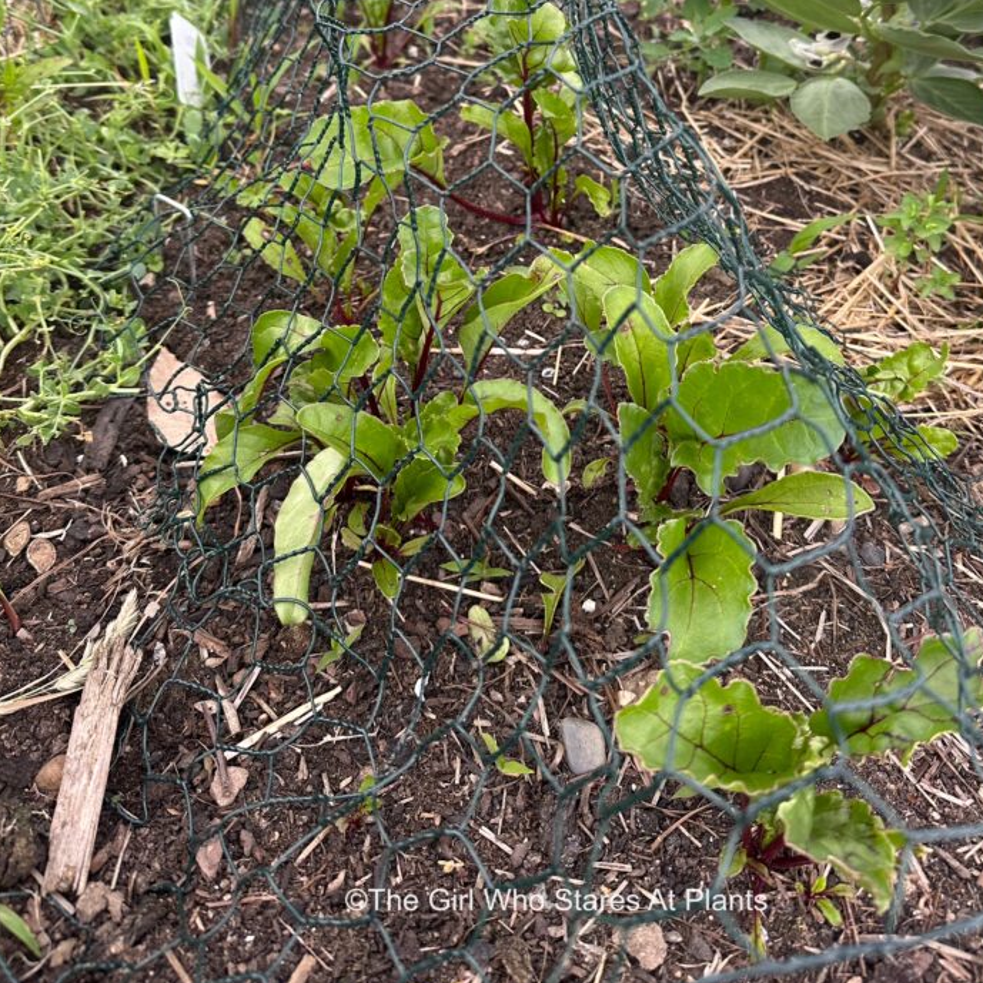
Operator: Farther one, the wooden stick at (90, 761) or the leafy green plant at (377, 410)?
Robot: I'd go with the leafy green plant.
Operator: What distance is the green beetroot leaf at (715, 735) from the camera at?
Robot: Around 634 millimetres.
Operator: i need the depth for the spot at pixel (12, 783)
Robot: The spot at pixel (12, 783) sits about 694 millimetres away.
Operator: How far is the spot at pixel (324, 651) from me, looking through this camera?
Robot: Roughly 742 millimetres.
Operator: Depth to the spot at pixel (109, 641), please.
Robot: The camera is 732 millimetres from the spot at pixel (109, 641).
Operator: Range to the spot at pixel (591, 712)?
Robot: Looks like 727 millimetres.
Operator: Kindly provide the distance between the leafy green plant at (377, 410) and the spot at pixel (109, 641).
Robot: Somewhere around 169 millimetres.
